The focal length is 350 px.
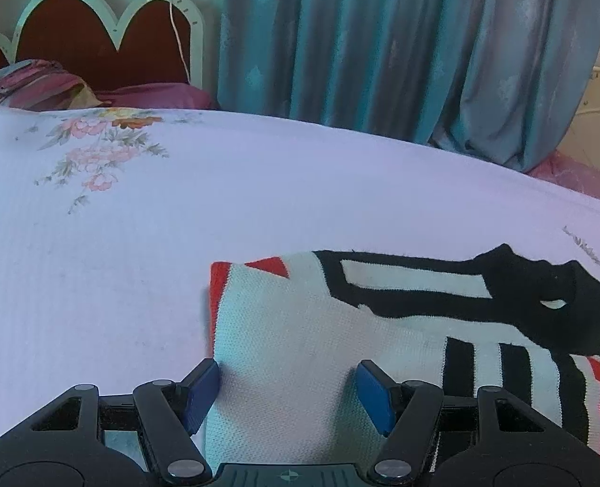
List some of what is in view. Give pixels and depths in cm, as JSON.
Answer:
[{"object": "knitted sweater", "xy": [299, 333], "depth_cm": 15.7}, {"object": "bed", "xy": [77, 248], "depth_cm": 20.3}]

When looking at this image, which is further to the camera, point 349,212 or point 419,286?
point 349,212

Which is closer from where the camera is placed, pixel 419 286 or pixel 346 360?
pixel 346 360

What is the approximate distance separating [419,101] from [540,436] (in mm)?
1375

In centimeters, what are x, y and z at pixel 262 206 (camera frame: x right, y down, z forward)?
(-2.7, -2.7, 25.6)

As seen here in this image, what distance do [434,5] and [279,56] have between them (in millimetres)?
612

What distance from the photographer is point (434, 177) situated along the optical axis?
33.2 centimetres

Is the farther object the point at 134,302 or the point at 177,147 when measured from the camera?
the point at 177,147

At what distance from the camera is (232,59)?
1.206 m

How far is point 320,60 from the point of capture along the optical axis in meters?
1.184

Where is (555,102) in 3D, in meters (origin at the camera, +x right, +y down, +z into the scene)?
(0.992, -0.584, 1.040)

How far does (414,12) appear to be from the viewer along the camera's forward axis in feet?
3.403

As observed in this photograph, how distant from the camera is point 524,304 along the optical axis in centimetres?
20.9

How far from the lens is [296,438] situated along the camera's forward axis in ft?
0.413

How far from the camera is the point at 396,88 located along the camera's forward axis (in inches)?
47.84

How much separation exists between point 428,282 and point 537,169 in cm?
138.2

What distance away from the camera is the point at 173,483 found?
0.173 ft

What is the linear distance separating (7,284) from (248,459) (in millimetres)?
189
